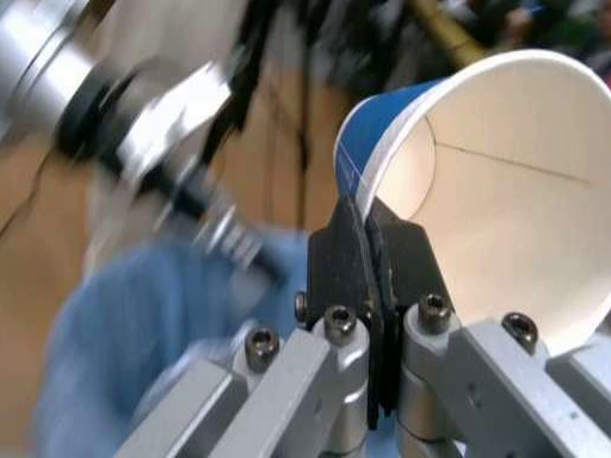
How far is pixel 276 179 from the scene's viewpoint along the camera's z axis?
5.997 feet

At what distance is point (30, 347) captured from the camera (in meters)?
0.979

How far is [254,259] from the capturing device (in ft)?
1.132

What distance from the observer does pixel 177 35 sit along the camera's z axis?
0.684m

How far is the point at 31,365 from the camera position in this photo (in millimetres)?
955

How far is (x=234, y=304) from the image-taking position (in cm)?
34.7

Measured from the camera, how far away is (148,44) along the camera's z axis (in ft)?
2.311

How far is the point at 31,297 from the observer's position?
3.430 ft

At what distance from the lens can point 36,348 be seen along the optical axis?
980 millimetres
